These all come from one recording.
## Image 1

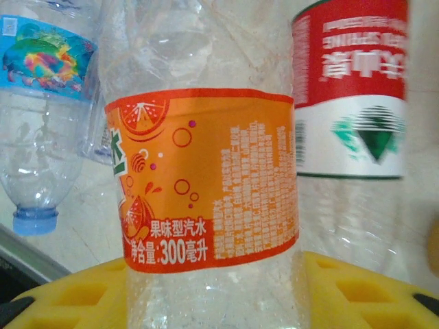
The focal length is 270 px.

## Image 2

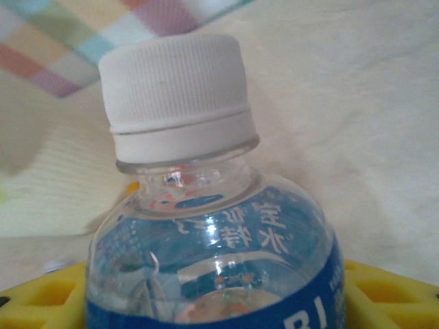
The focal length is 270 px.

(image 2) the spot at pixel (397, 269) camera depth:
0.265 metres.
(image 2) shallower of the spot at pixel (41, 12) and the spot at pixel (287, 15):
The spot at pixel (287, 15).
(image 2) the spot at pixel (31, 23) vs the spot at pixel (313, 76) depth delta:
0.129 metres.
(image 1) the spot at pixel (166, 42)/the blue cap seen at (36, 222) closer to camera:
The spot at pixel (166, 42).
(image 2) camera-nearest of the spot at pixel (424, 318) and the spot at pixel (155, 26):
The spot at pixel (424, 318).
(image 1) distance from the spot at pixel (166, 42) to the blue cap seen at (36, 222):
0.221 metres.
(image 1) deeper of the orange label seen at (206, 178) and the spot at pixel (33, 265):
The spot at pixel (33, 265).
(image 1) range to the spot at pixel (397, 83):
0.129 metres.
